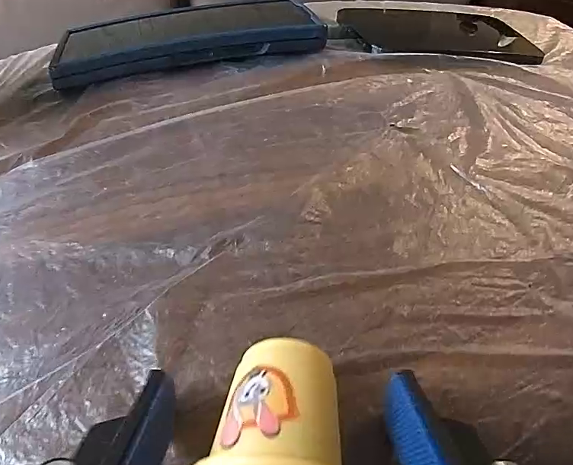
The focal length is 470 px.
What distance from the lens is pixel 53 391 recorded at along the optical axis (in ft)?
0.381

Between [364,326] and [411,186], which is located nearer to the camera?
[364,326]

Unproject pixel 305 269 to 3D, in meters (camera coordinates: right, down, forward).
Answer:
(0.006, 0.012, 0.150)

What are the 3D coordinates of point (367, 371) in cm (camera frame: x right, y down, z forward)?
(2.3, 3.9, 12.7)

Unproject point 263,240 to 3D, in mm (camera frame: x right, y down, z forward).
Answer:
(-8, 3, 158)

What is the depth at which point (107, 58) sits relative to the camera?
0.724ft

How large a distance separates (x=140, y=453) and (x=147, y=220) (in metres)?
0.095

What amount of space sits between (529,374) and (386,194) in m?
0.085

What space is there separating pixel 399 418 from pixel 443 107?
0.559ft

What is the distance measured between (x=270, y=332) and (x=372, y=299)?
1.34 inches

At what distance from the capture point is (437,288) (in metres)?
0.148

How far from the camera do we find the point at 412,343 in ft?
0.437

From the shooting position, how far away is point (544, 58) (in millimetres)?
294

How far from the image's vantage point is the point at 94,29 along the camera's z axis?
0.253 meters

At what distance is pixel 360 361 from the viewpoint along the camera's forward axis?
0.422 feet

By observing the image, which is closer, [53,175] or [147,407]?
[147,407]

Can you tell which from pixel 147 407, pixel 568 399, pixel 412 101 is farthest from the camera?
pixel 412 101

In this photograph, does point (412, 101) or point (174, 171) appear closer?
point (174, 171)

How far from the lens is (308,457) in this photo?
0.084 m

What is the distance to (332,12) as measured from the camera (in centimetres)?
30.2

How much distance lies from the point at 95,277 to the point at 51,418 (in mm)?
50

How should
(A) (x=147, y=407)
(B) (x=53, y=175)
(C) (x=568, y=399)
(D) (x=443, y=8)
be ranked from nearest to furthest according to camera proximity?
(A) (x=147, y=407) < (C) (x=568, y=399) < (B) (x=53, y=175) < (D) (x=443, y=8)
